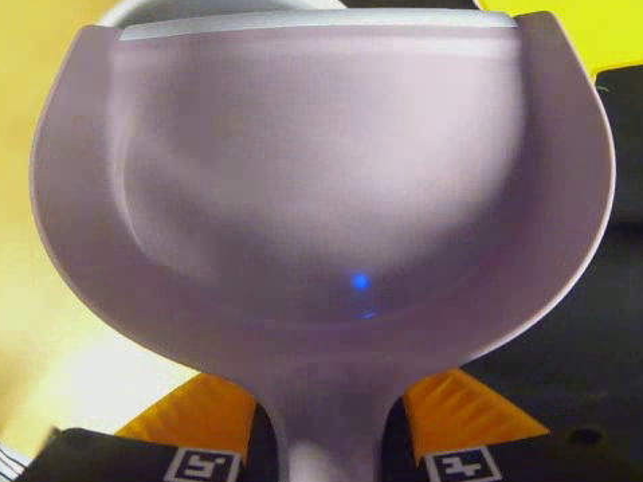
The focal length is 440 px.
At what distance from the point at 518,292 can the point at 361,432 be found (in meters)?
0.077

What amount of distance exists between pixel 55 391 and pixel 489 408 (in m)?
0.491

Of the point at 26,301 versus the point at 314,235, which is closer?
the point at 314,235

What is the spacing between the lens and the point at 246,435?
0.318 ft

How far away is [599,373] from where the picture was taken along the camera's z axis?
559 mm

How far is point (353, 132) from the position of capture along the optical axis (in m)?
0.166

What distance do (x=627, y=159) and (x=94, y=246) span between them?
48.1 centimetres

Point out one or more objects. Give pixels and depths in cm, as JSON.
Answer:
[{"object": "dustpan", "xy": [322, 175], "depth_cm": 16.9}]

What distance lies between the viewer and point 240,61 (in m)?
0.161

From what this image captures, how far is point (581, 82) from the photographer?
0.452 ft

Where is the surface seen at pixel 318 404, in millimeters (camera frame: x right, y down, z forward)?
(-1, 53, 114)

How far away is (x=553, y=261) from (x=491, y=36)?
0.111 m

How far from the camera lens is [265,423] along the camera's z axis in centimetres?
10.4

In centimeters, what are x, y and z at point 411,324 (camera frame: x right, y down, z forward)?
(3.3, 3.6, 15.6)

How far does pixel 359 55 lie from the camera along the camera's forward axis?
159 millimetres

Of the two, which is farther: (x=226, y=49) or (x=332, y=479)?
(x=226, y=49)

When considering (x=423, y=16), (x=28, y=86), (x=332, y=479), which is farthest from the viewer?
(x=28, y=86)

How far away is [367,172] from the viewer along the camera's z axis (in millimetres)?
169
